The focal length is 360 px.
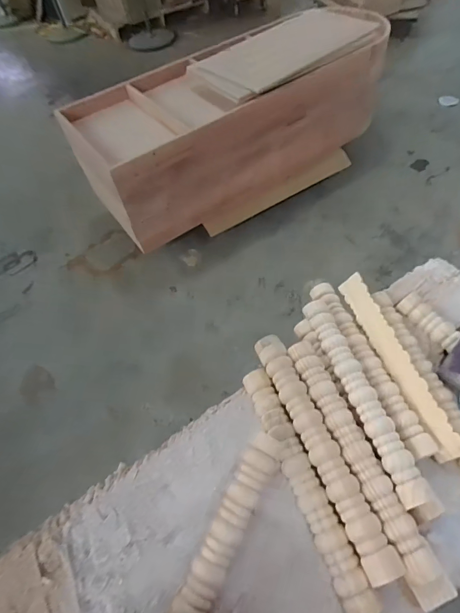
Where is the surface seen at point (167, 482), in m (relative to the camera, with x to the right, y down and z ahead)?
(-0.078, 0.220, 0.450)

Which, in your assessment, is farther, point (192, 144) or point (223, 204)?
point (223, 204)

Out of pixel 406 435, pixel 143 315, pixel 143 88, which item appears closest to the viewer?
pixel 406 435

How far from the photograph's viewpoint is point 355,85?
1.631 meters

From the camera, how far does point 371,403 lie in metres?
0.451

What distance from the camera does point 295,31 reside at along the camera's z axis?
1484mm

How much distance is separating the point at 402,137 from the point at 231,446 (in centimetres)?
184.3

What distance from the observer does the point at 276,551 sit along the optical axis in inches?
15.88

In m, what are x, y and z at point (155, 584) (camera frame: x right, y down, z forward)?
(-0.081, 0.304, 0.391)

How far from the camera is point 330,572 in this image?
386 mm

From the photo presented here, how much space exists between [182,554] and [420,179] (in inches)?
70.23

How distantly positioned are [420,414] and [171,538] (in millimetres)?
340

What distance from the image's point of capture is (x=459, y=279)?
0.581 meters

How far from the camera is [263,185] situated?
59.06 inches

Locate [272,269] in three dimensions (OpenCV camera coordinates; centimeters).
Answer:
(16.7, -14.3, 140.7)

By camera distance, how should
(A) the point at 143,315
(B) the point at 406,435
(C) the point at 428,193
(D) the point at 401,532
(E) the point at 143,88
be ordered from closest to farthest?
(D) the point at 401,532 < (B) the point at 406,435 < (A) the point at 143,315 < (E) the point at 143,88 < (C) the point at 428,193

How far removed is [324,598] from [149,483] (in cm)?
23.0

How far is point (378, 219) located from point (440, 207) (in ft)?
0.958

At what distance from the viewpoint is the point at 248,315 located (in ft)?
4.335

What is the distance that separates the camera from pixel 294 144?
1.532 m

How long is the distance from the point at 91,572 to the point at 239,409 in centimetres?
24.7

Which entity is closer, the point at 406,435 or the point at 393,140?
the point at 406,435
